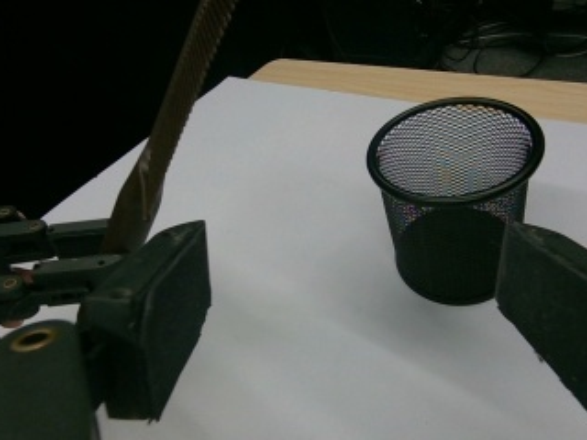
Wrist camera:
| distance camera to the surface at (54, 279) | 182 millimeters |
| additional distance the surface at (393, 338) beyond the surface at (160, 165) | 89 millimeters |
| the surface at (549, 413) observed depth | 193 millimeters |
